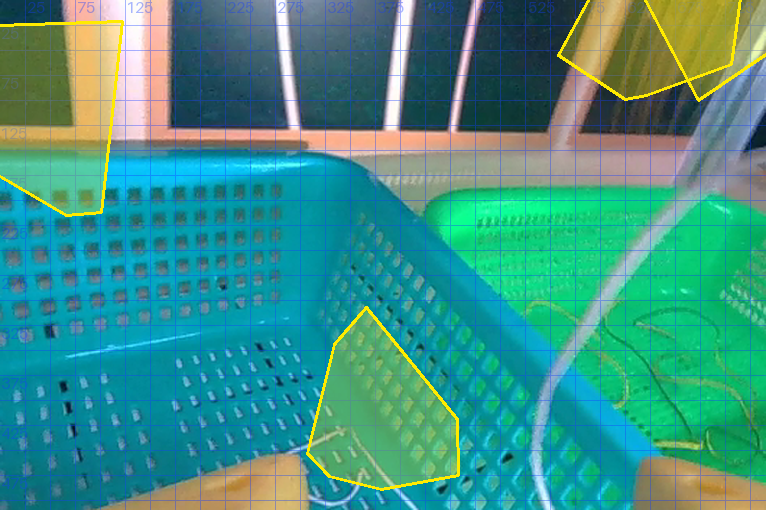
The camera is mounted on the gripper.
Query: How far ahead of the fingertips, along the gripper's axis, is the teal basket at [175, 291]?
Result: 21.0 centimeters
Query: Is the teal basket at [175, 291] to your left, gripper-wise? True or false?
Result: true
